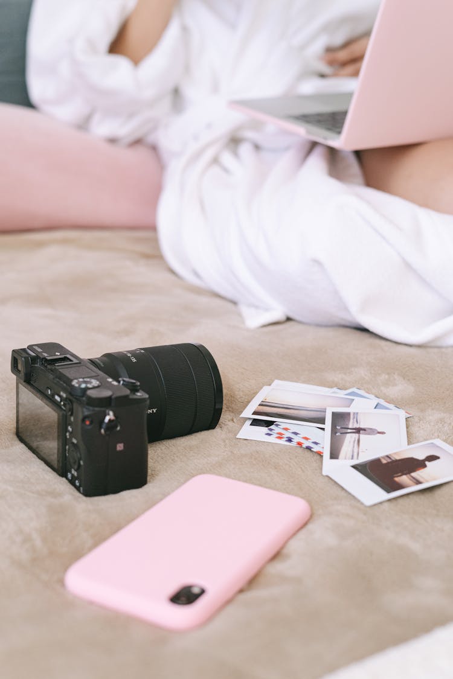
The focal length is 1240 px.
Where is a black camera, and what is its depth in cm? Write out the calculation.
Position in the image: (110, 407)
Opposite edges: (17, 423), (221, 391)
Size in the image = sqrt((221 - 17)^2 + (423 - 391)^2) = 206 px
Physical size: about 14.5 cm
Distance from the camera = focal length * physical size / size in the image = 1240 * 14.5 / 206 = 87.3 cm
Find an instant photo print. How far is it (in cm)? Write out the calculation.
Position in the image: (299, 405)
Opposite edges: (245, 408), (372, 405)
Size in the image = sqrt((372 - 245)^2 + (408 - 405)^2) = 127 px
Physical size: about 10.3 cm
Distance from the camera = focal length * physical size / size in the image = 1240 * 10.3 / 127 = 100.6 cm
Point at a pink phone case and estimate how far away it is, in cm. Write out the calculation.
Position in the image: (189, 551)
Opposite edges: (81, 596), (303, 500)
Size in the image = sqrt((303 - 81)^2 + (596 - 500)^2) = 242 px
Physical size: about 15.3 cm
Distance from the camera = focal length * physical size / size in the image = 1240 * 15.3 / 242 = 78.4 cm
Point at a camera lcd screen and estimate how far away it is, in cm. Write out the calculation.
Position in the image: (38, 427)
Opposite edges: (20, 382), (58, 473)
Size in the image = sqrt((58 - 20)^2 + (473 - 382)^2) = 99 px
Physical size: about 7.1 cm
Distance from the camera = focal length * physical size / size in the image = 1240 * 7.1 / 99 = 88.9 cm
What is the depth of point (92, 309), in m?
1.20
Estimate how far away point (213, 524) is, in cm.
81.2
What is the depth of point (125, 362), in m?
0.92
